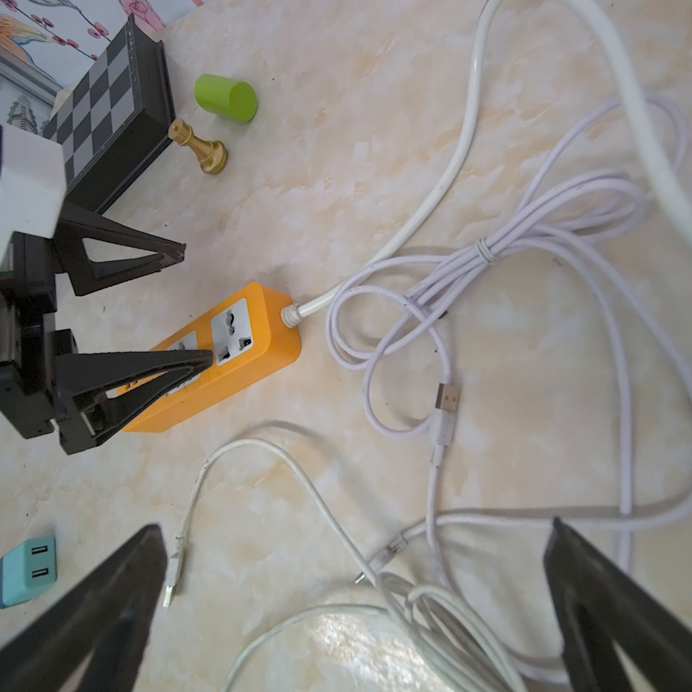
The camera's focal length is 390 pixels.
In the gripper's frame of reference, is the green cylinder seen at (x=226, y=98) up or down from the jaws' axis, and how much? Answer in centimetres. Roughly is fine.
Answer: up by 11 cm
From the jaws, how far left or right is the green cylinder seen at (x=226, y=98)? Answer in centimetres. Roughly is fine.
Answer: left by 11 cm
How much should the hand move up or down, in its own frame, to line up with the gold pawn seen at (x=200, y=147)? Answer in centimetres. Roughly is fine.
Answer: up by 7 cm
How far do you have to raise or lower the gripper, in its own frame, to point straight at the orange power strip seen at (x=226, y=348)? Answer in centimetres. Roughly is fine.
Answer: down by 3 cm
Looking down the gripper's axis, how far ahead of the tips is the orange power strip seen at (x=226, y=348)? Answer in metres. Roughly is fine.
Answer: 0.15 m
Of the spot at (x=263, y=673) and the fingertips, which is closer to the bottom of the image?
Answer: the spot at (x=263, y=673)
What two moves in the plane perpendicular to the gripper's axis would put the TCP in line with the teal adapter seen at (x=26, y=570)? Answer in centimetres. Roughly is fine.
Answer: left by 29 cm / down by 23 cm
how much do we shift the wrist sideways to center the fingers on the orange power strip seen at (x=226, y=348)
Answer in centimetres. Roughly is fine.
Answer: left by 8 cm
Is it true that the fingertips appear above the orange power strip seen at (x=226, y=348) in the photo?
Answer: no
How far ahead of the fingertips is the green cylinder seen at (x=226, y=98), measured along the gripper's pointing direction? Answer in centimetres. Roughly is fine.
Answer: 31 cm
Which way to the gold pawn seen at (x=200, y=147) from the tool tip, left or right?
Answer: left
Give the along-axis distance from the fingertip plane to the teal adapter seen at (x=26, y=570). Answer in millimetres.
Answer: 149 mm
